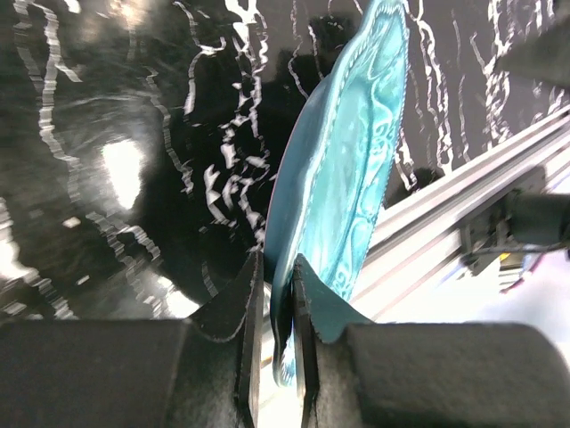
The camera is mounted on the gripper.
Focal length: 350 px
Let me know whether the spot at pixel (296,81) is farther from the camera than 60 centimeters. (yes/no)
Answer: no
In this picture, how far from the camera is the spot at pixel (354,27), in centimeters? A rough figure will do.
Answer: approx. 26 centimeters
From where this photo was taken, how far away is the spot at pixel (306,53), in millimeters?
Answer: approx. 239 millimeters
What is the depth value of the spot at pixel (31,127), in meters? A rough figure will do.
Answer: approx. 0.16 meters
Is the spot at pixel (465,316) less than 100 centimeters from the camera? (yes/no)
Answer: yes
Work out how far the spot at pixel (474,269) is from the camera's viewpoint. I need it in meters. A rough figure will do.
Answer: approx. 0.38 meters
